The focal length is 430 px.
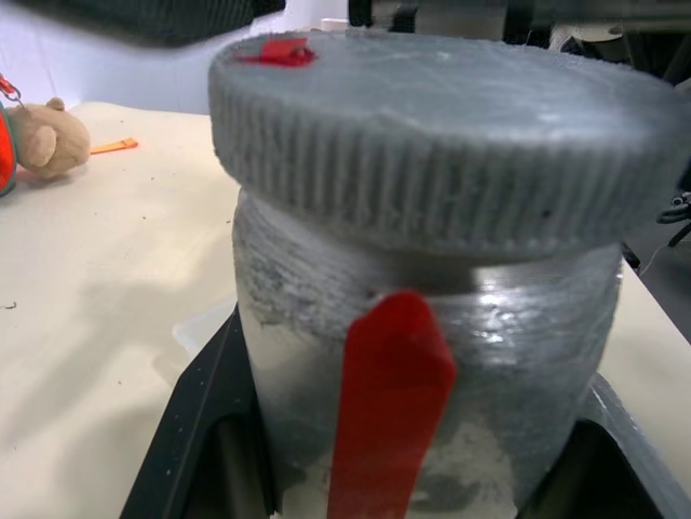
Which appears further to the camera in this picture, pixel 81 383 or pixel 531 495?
pixel 81 383

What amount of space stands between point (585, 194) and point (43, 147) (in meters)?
0.47

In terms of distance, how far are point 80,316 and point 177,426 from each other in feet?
0.88

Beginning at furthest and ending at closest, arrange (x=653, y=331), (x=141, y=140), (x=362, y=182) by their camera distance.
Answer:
(x=141, y=140), (x=653, y=331), (x=362, y=182)

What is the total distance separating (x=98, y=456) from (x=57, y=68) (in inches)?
23.74

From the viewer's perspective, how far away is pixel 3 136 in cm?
37.6

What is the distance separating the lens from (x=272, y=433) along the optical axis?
0.201 ft

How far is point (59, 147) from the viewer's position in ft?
1.33

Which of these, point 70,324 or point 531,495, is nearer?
point 531,495

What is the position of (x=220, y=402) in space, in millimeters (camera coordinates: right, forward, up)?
(-18, 60, -20)

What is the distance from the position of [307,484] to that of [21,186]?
0.49 m

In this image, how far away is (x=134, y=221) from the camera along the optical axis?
0.38 metres

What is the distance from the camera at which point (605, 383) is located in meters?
0.07

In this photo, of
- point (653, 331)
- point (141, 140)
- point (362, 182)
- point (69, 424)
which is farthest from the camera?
point (141, 140)

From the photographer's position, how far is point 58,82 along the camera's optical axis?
59.4cm

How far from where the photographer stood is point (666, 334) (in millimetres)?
287

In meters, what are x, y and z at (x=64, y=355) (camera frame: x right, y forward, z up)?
(-0.167, 0.250, -0.056)

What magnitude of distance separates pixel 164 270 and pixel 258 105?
0.30 m

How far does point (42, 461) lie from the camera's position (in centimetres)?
19.8

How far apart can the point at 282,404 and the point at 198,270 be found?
28.5cm

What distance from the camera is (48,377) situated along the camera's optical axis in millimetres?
237

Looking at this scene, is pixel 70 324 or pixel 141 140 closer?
pixel 70 324

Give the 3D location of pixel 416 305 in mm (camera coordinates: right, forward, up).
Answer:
(9, 55, -6)
